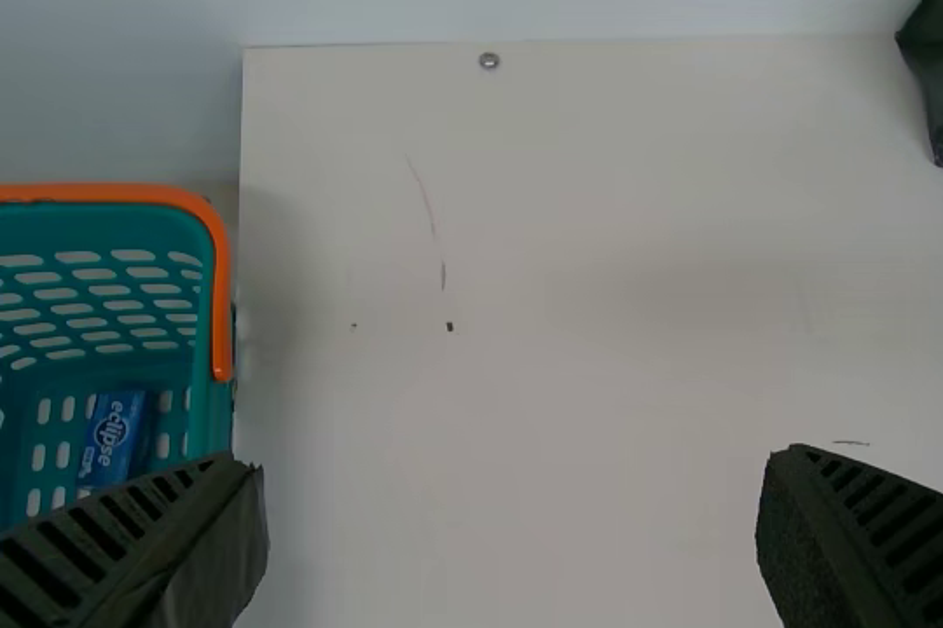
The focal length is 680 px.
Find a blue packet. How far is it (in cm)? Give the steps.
Location: (114, 431)
Opposite edges: (87, 434), (138, 445)
Apparent size = √((138 - 87)² + (445 - 434)²) = 52 px
Real size ≈ 4.0 cm
Distance = focal length × real size / apparent size = 680 × 4.0 / 52 = 52.3 cm
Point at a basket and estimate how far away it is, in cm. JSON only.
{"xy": [114, 271], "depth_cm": 43.3}
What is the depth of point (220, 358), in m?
0.340
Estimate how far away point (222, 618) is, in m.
0.095
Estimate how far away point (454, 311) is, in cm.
42.4
